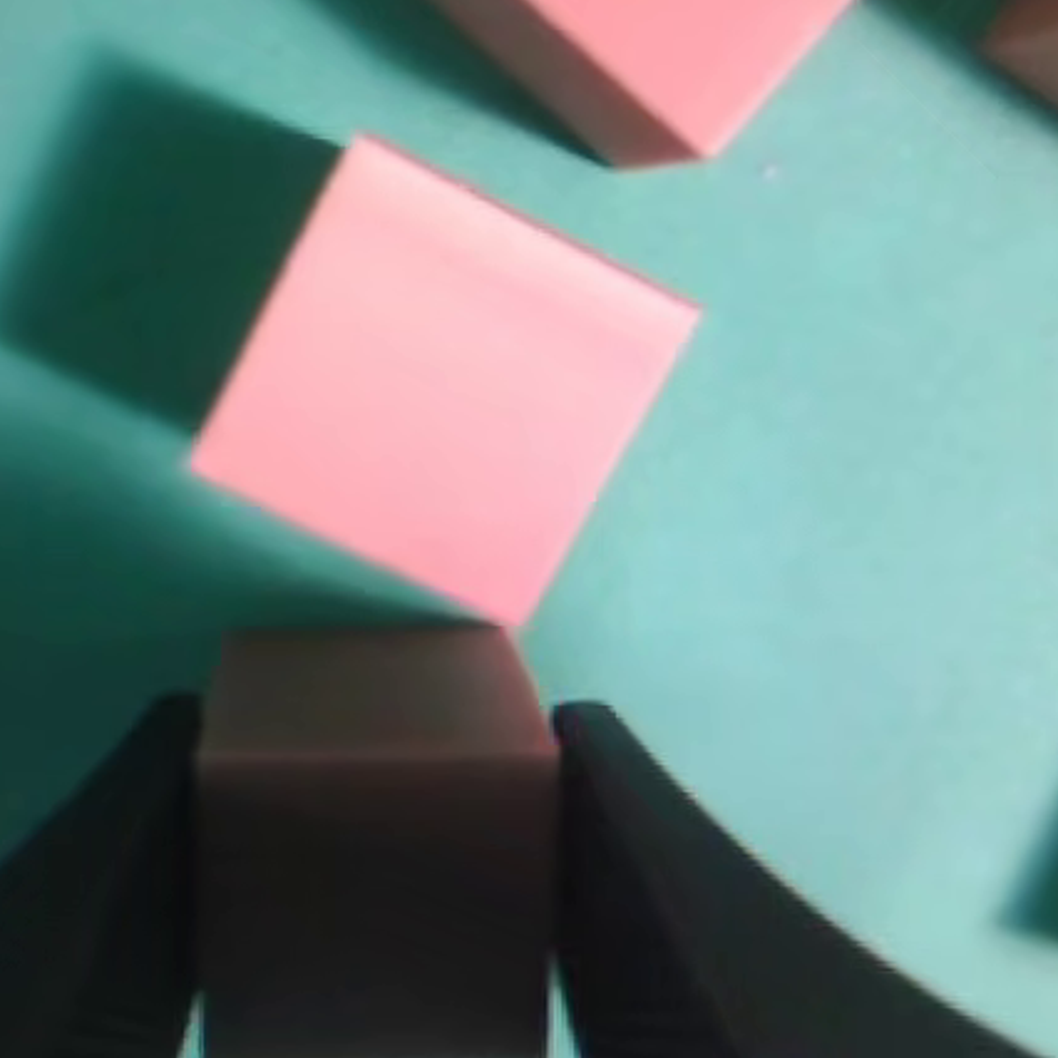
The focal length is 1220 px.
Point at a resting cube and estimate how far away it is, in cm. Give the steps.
Pixel: (448, 373)
Edges: (270, 299), (607, 474)
Span in pixels = √((607 − 270)² + (474 − 299)²) = 380 px
Physical span ≈ 3.0 cm
Depth = focal length × physical span / span in pixels = 1220 × 3.0 / 380 = 9.6 cm
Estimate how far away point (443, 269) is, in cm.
9.4
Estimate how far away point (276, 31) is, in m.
0.12
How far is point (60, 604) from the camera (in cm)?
12.5
